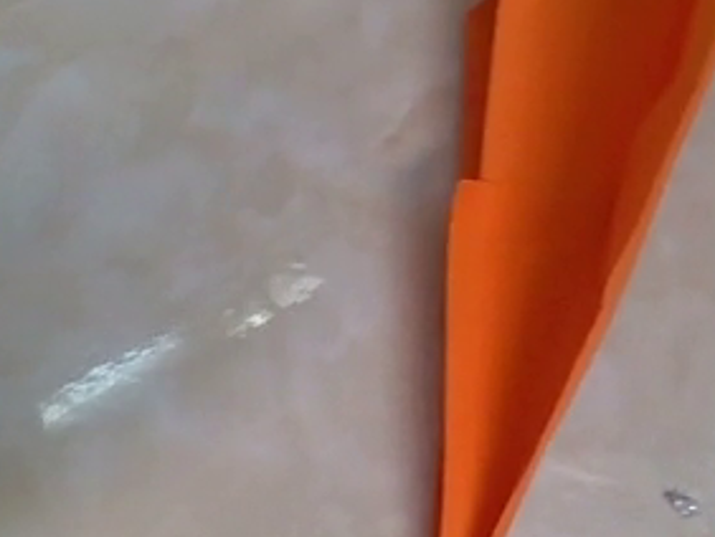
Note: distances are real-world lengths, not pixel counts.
- Measure the point at x=470, y=363 to the point at x=556, y=24, straight line.
- Somewhere around 3.0 inches.
- Is the distance from the camera to the point at x=556, y=24 greater than the distance to the point at x=62, y=424? Write 1 for yes and 0 for no.
- 1
- The point at x=561, y=267 vs the point at x=133, y=439: is the first one farther from the camera? Write 1 for yes and 0 for no.
- 1
- Distance, the point at x=561, y=267 to the point at x=541, y=305?
- I'd say 0.4 inches.
